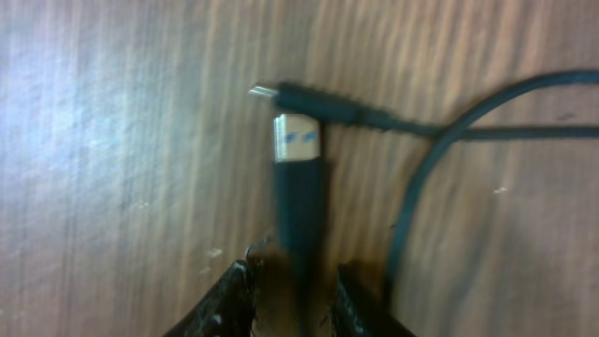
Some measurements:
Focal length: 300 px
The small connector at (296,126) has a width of 1.4 centimeters.
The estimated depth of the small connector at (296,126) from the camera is 9.2 centimeters.
